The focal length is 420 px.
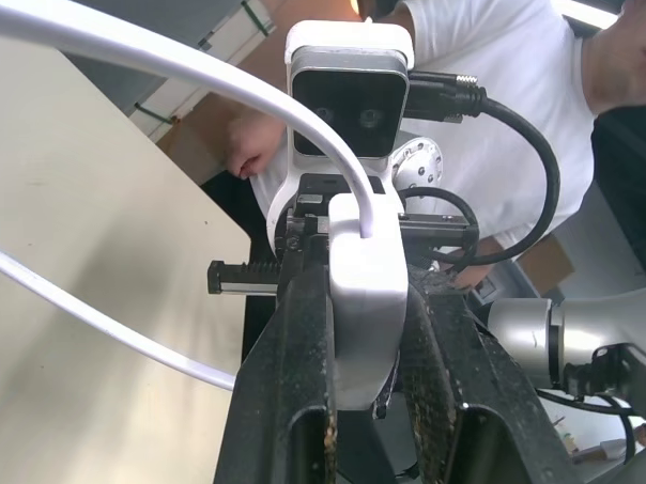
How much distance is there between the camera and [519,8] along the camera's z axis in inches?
28.37

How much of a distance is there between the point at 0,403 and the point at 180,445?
120 millimetres

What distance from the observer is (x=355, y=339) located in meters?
0.084

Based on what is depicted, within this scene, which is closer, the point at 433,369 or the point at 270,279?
the point at 433,369

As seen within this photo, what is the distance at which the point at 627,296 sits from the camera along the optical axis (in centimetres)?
28.0

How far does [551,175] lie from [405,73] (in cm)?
9.5

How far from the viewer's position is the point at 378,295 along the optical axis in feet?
0.257

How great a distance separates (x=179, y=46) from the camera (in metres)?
0.059

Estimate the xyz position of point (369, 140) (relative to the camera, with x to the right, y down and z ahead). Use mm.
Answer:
(18, -40, 164)

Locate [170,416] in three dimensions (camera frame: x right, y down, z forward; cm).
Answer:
(-11.3, 13.0, 31.1)

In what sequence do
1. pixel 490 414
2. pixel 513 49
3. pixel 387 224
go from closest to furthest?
pixel 490 414
pixel 387 224
pixel 513 49

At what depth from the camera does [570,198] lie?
78.9 centimetres

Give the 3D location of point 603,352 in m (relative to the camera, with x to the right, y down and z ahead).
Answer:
(0.179, 0.071, 0.264)

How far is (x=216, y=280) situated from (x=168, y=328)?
20.9 centimetres

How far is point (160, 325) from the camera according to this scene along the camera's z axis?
361mm

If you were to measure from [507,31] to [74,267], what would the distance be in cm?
76.2

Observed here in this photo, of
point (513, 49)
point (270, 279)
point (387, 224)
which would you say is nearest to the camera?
point (387, 224)

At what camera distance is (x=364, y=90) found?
0.474 ft

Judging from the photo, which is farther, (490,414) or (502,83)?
(502,83)

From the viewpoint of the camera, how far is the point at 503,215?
78.9 cm

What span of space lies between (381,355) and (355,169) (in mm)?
38

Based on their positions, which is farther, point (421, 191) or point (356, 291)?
point (421, 191)

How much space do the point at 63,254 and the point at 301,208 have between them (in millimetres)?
250
